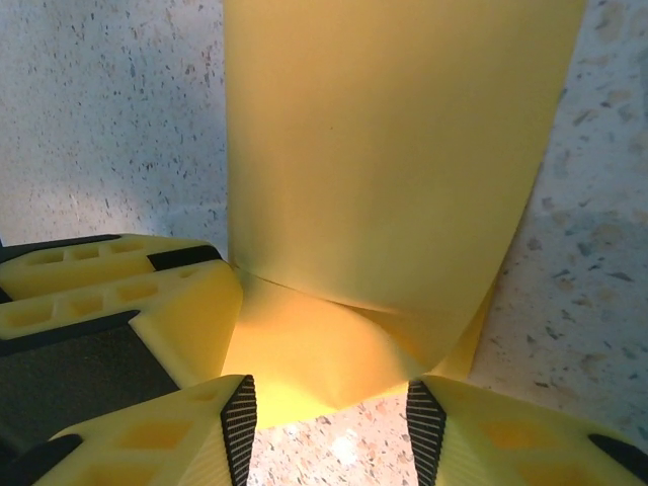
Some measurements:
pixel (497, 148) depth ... 7.6 centimeters.
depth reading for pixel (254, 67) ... 11.2 centimeters.
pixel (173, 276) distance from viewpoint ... 10.9 centimeters.
